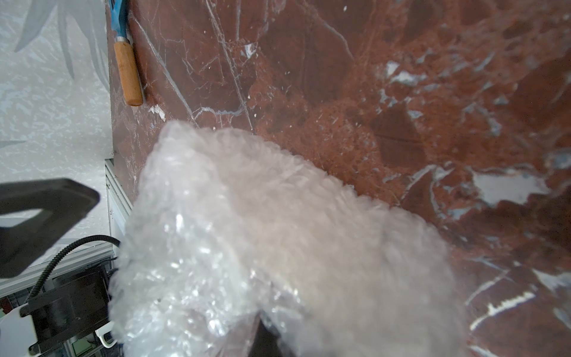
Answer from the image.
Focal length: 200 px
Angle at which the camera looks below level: 52 degrees
